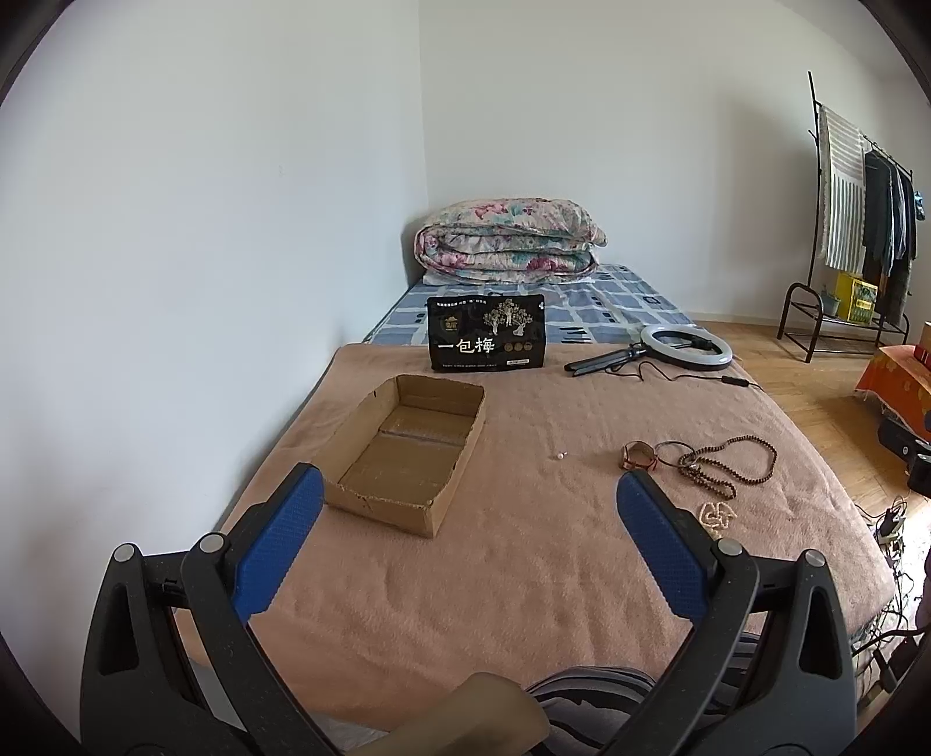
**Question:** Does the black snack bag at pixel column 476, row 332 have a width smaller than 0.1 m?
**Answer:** no

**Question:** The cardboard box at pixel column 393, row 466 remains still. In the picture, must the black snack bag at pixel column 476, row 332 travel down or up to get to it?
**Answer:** down

